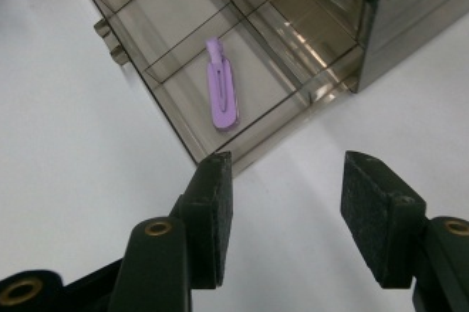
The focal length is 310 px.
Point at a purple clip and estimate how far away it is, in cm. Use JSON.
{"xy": [222, 94], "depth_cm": 17.7}
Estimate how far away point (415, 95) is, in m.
0.162
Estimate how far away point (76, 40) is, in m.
0.217
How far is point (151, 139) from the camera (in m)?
0.187
